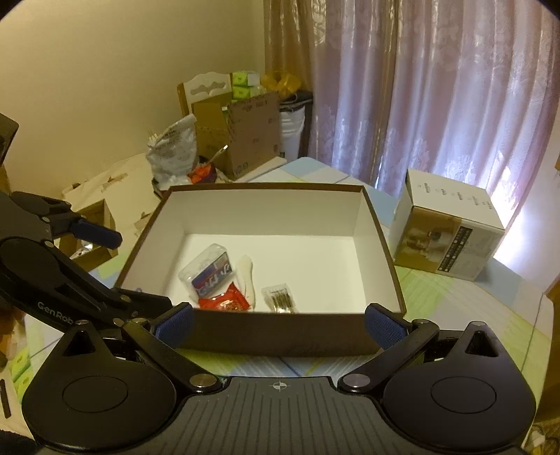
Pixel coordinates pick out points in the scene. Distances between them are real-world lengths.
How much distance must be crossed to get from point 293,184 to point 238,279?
0.177 metres

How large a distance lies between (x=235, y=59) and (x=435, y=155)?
1463 mm

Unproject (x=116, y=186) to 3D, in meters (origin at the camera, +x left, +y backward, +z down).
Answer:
(0.878, -1.232, -0.305)

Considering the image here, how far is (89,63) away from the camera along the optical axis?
0.923 metres

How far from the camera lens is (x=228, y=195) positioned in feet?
1.451

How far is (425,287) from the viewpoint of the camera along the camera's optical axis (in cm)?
39.4

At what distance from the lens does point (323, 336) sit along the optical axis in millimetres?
275

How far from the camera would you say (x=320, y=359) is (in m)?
0.321

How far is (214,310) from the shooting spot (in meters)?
0.250

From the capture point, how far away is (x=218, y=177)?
1.188 meters

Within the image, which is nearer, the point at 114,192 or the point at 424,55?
the point at 424,55

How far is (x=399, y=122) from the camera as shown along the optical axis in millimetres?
1173

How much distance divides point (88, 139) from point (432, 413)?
1.772 metres

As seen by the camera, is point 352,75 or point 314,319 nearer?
point 314,319

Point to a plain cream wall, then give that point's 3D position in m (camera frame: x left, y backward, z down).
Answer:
(122, 70), at (0.893, -1.085, -1.005)

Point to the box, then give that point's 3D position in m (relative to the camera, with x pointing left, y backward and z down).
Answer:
(280, 334), at (-0.006, -0.276, 0.103)

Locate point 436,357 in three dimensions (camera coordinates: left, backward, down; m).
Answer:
(-0.060, -0.075, 0.043)

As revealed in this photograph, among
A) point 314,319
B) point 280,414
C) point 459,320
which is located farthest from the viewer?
point 459,320

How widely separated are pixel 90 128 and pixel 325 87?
144.9 centimetres
